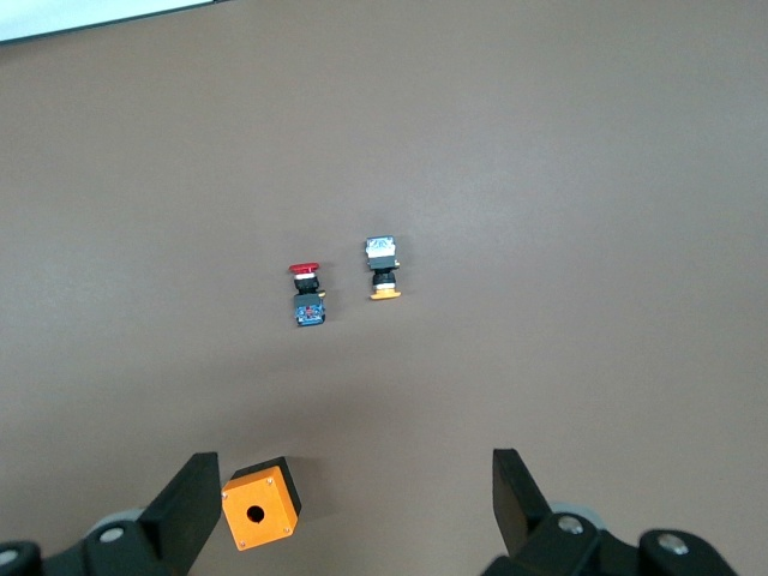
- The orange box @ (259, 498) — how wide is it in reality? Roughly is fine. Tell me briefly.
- To fit around the orange box @ (259, 498), the fingers should spread 9 cm.
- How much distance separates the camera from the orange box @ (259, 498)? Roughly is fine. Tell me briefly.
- From the viewpoint of this photo, the orange box @ (259, 498) is 56 cm away.
